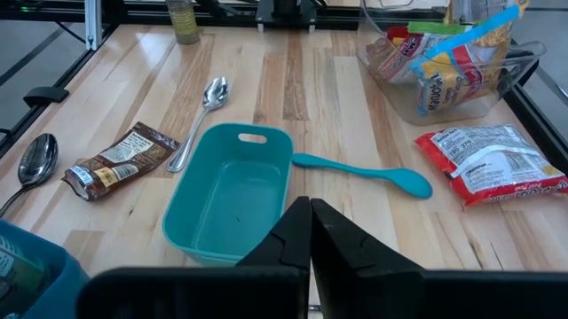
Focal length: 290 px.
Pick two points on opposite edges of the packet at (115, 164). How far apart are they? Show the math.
True span ≈ 12.4 cm
Edges: (75, 192), (162, 134)
Span in pixels = √((162 − 75)² + (192 − 134)²) = 105 px
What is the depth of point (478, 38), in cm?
34.0
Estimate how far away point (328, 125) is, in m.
0.42
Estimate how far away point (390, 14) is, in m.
0.60
